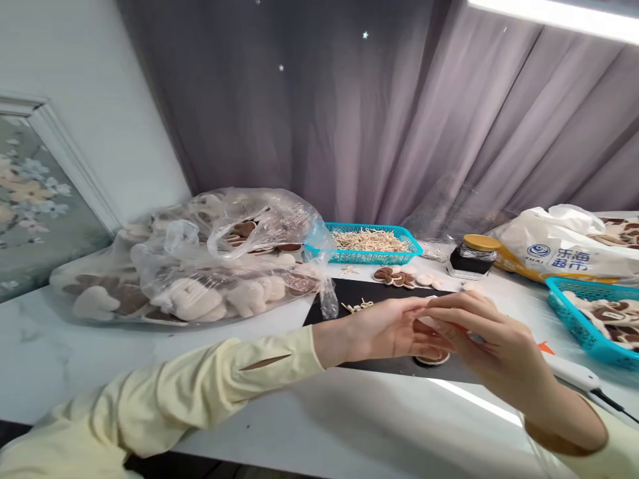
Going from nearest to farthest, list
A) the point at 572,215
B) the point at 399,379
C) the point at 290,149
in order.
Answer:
the point at 399,379
the point at 572,215
the point at 290,149

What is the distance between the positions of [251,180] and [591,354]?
888 mm

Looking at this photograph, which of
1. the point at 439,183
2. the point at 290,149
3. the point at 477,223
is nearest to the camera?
the point at 477,223

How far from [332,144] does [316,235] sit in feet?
1.021

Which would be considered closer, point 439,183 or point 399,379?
point 399,379

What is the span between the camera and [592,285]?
34.1 cm

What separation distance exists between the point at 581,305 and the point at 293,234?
581 mm

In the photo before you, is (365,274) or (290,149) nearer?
(365,274)

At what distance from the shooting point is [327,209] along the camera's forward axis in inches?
26.03

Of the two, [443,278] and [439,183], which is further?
[439,183]

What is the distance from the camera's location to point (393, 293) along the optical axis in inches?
16.85

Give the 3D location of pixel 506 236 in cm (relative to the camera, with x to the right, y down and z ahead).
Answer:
(45.9, -0.8, 45.1)

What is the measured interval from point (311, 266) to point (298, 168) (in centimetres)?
39.1

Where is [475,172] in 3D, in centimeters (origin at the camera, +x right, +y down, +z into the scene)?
(38.8, -22.2, 47.0)

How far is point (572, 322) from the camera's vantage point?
298mm

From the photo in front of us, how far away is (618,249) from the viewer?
0.310 meters

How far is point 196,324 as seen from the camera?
1.109 feet

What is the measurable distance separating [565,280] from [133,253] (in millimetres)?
825

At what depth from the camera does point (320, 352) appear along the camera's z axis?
0.658 feet

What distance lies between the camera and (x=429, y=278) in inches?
17.00

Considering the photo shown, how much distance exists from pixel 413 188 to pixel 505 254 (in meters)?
0.324

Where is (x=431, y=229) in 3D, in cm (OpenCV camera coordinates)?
(34.5, -3.9, 60.3)

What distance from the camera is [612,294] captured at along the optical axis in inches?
13.12
